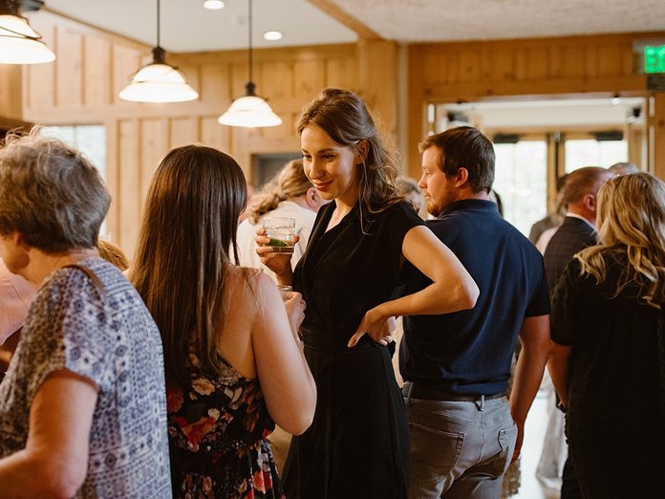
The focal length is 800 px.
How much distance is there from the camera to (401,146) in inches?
298

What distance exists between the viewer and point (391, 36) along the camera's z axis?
7.14 metres

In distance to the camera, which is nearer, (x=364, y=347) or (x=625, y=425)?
(x=364, y=347)

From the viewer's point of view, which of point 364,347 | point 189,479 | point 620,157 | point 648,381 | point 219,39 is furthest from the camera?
point 620,157

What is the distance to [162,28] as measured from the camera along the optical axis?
24.8 feet

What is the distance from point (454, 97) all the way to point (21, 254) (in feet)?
21.2

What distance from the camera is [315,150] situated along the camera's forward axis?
2101 mm

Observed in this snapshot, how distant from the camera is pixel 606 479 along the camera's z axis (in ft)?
8.19

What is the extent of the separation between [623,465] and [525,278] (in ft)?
2.10

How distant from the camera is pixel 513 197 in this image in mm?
13360

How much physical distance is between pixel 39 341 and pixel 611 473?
1911mm

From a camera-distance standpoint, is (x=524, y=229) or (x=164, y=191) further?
(x=524, y=229)

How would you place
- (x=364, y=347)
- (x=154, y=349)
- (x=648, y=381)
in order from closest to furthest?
(x=154, y=349) → (x=364, y=347) → (x=648, y=381)

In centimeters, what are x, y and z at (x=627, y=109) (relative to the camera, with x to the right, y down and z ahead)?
(447, -212, 1209)

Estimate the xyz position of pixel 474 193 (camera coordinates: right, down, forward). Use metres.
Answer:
(0.44, -0.17, 2.48)

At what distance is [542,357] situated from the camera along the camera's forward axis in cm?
257

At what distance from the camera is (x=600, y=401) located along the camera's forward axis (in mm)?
2485

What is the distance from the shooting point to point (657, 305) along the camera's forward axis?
242cm

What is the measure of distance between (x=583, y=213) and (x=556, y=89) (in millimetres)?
3782

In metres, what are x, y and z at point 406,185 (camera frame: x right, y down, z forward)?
(0.36, -0.31, 3.88)

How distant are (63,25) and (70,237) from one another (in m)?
6.50

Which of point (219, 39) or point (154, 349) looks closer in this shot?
point (154, 349)

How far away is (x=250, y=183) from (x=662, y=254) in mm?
6293
